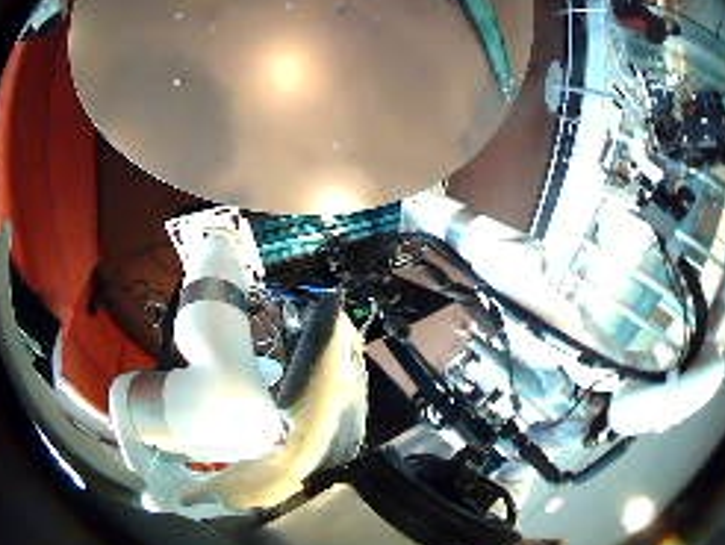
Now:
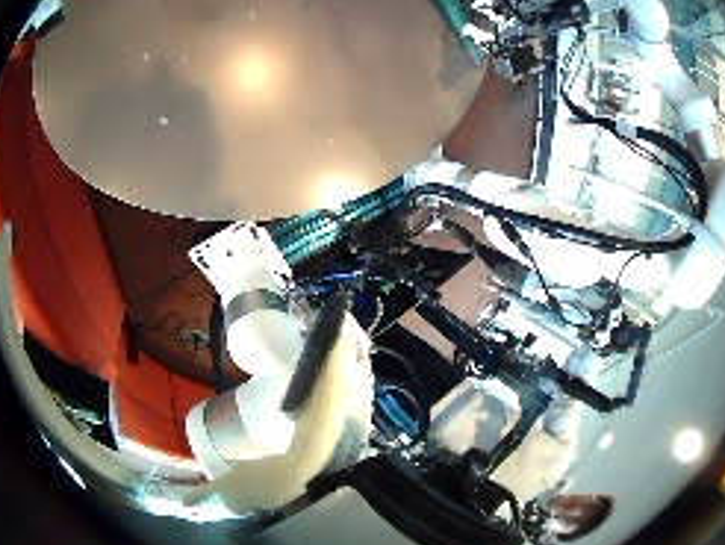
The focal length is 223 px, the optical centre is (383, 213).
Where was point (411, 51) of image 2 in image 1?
[438, 81]
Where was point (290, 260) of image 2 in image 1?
[265, 259]
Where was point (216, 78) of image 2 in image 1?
[240, 56]
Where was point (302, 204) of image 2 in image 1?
[297, 207]
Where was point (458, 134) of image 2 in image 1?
[465, 171]
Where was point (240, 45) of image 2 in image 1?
[269, 31]
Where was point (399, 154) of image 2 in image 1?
[403, 179]
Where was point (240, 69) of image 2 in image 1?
[265, 55]
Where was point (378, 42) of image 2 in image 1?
[408, 65]
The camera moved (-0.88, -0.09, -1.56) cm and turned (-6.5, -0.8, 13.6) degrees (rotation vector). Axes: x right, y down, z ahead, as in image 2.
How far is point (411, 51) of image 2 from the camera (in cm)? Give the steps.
Same point in image 1: (438, 81)
Lens distortion: too large to triangulate
Depth by eye ≈ 32.4 cm
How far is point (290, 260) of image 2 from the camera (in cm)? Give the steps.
Same point in image 1: (265, 259)
Lens distortion: too large to triangulate
Depth by eye ≈ 41.8 cm
